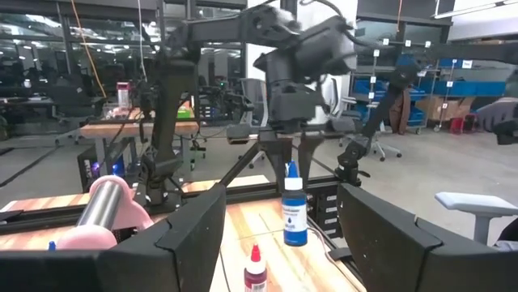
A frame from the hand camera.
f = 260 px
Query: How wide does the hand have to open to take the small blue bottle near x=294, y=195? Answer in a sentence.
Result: The small blue bottle near x=294, y=195 has a width of 3 centimeters.
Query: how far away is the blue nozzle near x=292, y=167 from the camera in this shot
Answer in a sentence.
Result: In camera coordinates, the blue nozzle near x=292, y=167 has a depth of 38 centimeters.
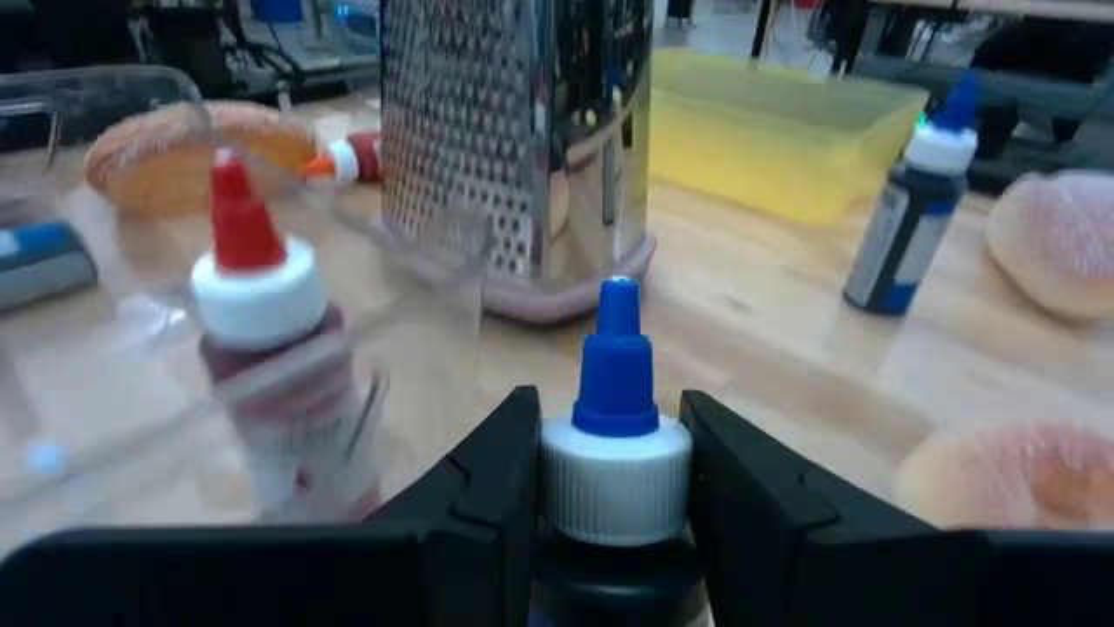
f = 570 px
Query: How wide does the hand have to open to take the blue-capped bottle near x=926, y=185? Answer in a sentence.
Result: The blue-capped bottle near x=926, y=185 has a width of 3 centimeters.
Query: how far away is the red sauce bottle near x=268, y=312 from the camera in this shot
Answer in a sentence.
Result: In camera coordinates, the red sauce bottle near x=268, y=312 has a depth of 13 centimeters.
